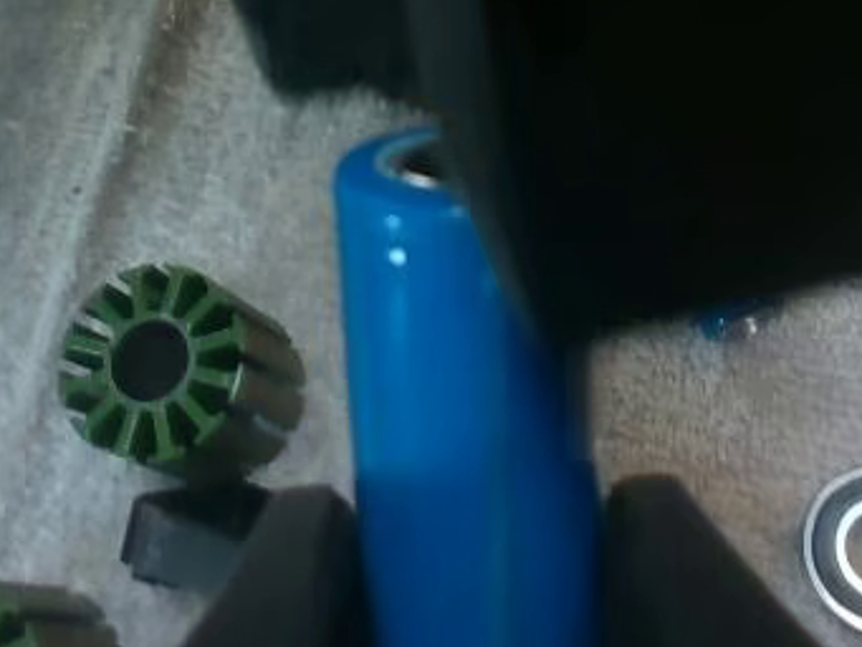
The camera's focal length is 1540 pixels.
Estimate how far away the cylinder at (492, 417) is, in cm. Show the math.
Real size ≈ 1.3 cm
Edge pixels: (353, 430), (572, 410)
Size in pixels = sqrt((572 - 353)^2 + (430 - 410)^2) = 220 px
Depth = focal length * real size / size in pixels = 1540 * 1.3 / 220 = 9.1 cm
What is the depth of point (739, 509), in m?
0.305
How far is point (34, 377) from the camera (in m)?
0.349
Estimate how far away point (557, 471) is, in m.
0.090
